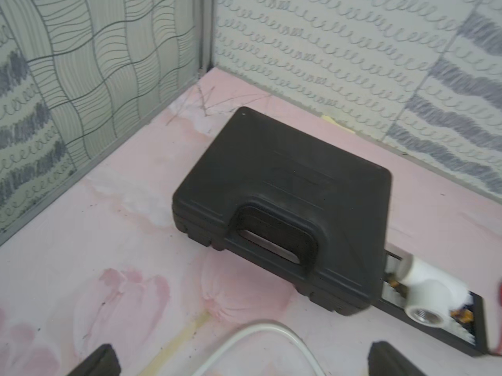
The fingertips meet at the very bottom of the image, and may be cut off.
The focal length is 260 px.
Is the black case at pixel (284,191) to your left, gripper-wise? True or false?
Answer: false
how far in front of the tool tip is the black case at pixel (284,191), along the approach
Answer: 212 millimetres
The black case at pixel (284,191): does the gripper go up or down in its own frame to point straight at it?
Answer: down
